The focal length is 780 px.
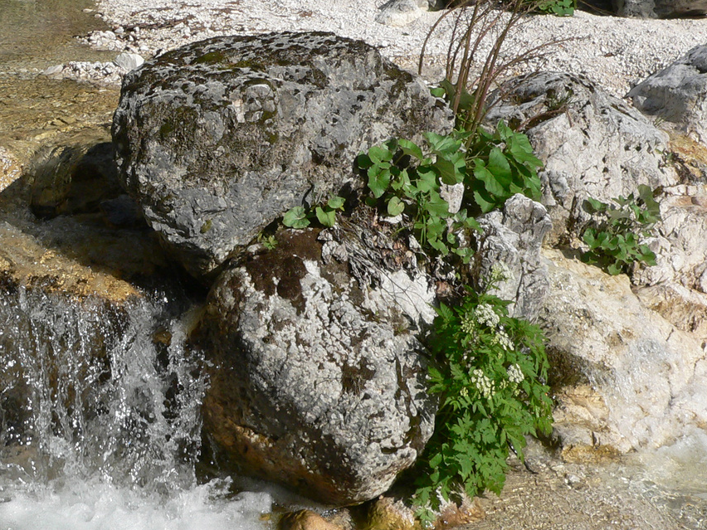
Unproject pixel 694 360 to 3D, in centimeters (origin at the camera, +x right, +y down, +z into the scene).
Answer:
(189, 52, 469)

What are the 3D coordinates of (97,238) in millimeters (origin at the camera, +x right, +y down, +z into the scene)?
(-1445, -147, 4290)

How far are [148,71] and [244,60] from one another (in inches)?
19.3

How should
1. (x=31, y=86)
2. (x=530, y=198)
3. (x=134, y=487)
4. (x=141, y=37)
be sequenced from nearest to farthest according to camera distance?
1. (x=134, y=487)
2. (x=530, y=198)
3. (x=31, y=86)
4. (x=141, y=37)

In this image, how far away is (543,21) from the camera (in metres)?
8.70

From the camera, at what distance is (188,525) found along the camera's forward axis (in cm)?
354

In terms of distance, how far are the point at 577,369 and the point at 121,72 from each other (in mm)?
4566

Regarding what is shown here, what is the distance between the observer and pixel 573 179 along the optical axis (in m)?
4.90

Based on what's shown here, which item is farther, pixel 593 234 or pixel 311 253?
pixel 593 234

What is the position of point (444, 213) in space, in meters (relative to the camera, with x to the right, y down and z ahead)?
(0.44, -0.26, 3.89)

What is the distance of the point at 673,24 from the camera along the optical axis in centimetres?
870

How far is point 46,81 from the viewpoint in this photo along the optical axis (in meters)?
6.37

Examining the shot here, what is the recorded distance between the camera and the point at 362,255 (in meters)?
3.81

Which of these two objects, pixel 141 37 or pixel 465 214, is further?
pixel 141 37

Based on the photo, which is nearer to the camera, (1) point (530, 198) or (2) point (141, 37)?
(1) point (530, 198)

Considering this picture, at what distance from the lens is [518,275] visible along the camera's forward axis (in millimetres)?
4057

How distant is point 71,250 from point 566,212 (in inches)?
115

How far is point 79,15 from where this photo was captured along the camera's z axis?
8.84m

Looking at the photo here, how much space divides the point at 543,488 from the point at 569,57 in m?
5.16

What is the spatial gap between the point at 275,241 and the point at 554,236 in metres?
1.95

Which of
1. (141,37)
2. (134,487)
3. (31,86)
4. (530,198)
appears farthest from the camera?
(141,37)

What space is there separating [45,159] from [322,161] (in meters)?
2.16

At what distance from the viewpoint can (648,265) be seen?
490cm
